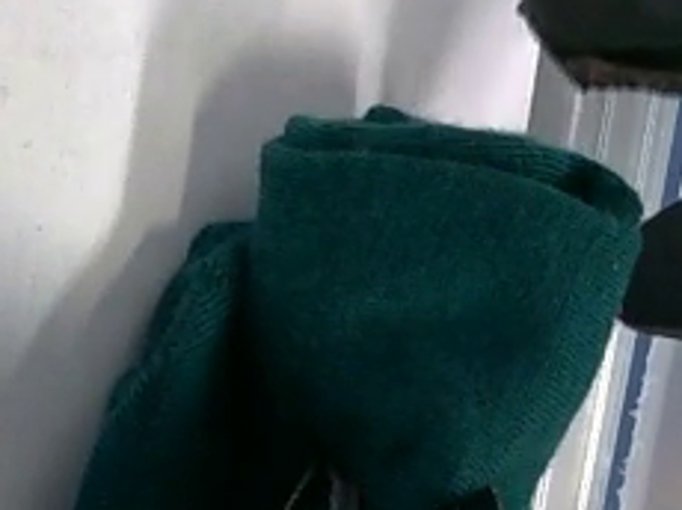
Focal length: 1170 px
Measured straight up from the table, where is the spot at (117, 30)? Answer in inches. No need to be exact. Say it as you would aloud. zero inches
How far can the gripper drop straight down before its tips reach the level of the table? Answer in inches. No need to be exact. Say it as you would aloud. one inch
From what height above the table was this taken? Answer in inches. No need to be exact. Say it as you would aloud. four inches
